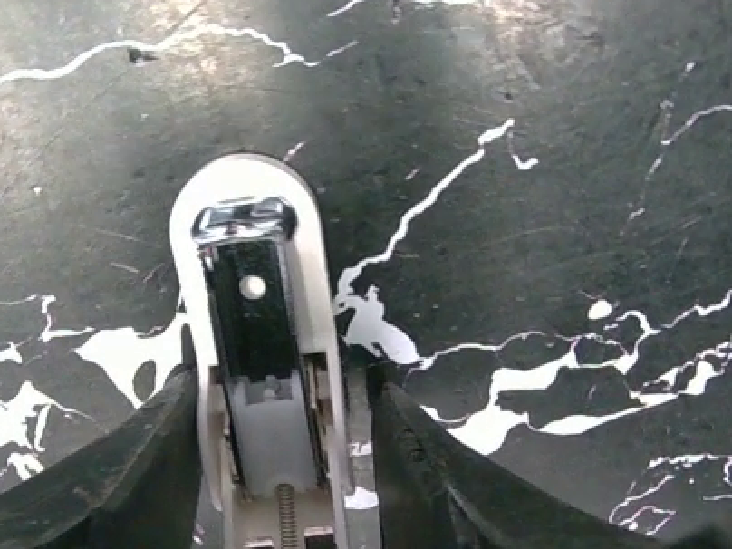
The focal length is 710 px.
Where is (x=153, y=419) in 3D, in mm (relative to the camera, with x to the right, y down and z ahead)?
(-35, 24, 113)

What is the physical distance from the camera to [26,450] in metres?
0.149

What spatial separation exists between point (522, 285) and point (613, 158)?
0.094ft

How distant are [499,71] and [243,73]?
0.149 feet

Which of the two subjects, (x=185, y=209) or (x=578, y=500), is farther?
(x=578, y=500)

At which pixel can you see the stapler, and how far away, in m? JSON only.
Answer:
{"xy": [256, 298], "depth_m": 0.125}

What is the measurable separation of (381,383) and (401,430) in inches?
1.47

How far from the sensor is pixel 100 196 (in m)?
0.132

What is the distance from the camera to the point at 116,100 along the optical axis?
0.414 ft

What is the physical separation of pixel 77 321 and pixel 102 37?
56 millimetres

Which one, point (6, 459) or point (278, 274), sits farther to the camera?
point (6, 459)

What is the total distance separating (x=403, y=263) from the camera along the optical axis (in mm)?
141

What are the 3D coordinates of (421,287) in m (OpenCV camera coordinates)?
(0.011, 0.003, 0.143)

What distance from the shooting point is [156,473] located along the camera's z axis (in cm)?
9.5

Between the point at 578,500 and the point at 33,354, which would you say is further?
the point at 578,500

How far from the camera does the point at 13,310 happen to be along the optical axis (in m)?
0.138

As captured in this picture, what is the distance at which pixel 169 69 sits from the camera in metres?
0.125

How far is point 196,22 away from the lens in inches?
4.85
